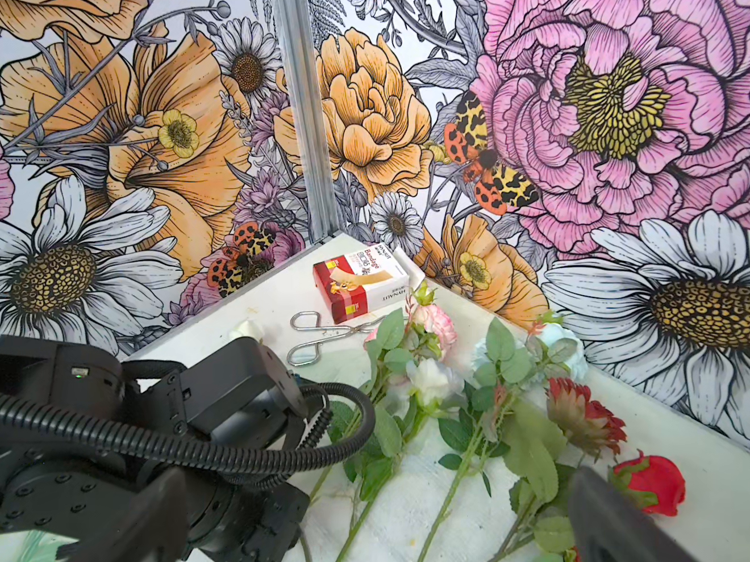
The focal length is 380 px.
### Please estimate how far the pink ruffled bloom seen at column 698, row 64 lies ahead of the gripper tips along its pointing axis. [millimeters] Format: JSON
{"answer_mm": 297}

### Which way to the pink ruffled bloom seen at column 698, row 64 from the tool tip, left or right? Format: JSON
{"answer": "right"}

